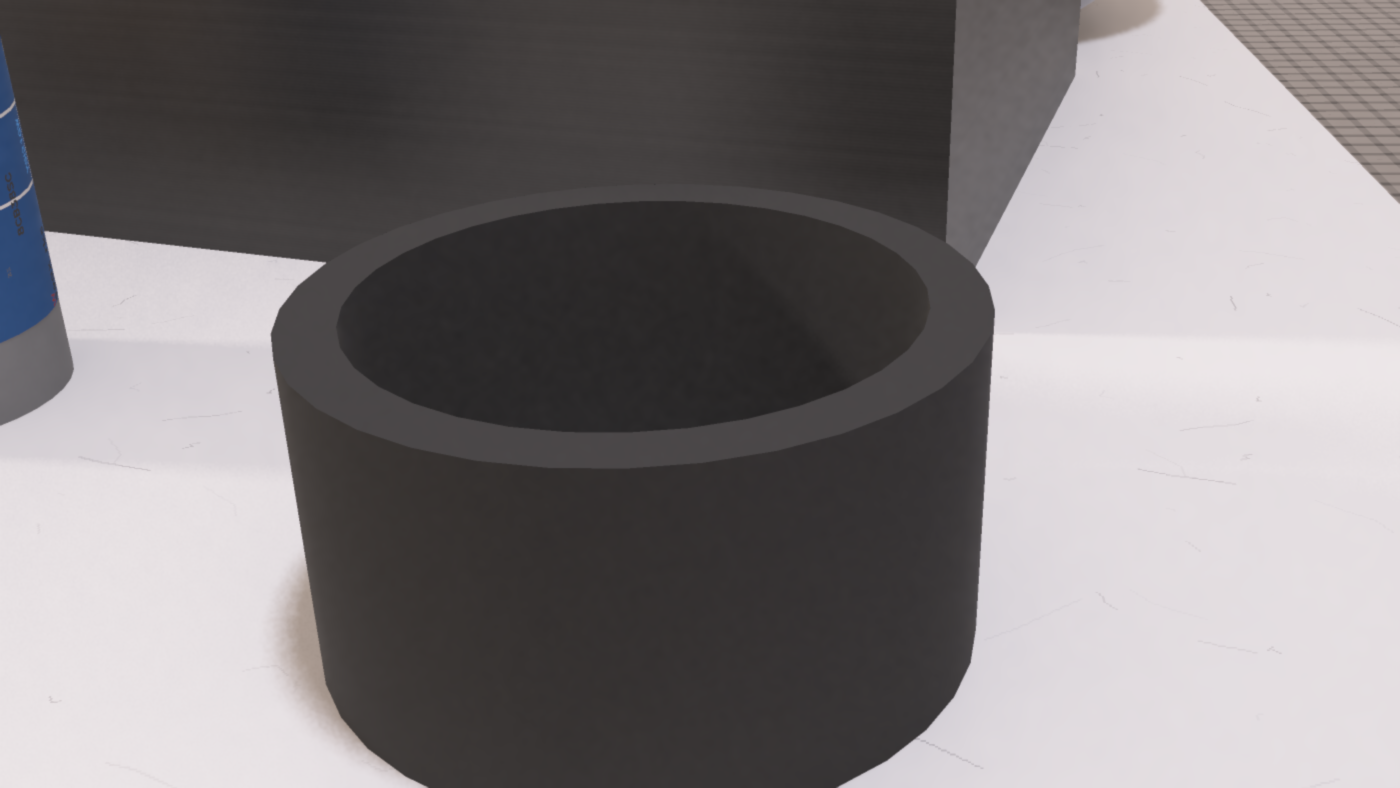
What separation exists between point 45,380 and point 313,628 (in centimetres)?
10.1

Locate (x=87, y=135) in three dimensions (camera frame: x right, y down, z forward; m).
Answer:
(-0.141, -0.059, 0.359)

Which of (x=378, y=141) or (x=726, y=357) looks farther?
(x=378, y=141)

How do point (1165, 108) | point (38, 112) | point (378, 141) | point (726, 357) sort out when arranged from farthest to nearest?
1. point (1165, 108)
2. point (38, 112)
3. point (378, 141)
4. point (726, 357)

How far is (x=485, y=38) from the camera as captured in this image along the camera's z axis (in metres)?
0.315

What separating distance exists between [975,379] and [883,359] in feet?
0.130

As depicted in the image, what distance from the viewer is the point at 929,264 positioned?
8.29 inches

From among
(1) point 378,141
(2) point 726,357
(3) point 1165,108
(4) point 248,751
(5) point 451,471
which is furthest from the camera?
(3) point 1165,108

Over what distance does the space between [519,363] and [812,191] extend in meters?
0.087

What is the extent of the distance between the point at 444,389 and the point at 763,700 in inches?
3.17

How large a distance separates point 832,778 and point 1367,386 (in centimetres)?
14.8

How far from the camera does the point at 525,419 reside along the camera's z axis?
9.72 inches

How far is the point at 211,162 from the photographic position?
0.351 metres

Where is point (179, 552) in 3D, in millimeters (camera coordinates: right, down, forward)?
(-80, 24, 241)

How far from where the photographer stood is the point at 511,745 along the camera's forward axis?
0.591ft

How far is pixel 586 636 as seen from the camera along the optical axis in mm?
171

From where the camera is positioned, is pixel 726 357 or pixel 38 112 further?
pixel 38 112

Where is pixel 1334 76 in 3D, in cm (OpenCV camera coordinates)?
(111.2, -55.6, 274.3)

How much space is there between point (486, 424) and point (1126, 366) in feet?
0.520

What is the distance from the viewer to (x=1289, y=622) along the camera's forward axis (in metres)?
0.217

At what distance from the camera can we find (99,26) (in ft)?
1.132

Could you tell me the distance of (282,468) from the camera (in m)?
0.265

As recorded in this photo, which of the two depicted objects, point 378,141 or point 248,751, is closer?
point 248,751
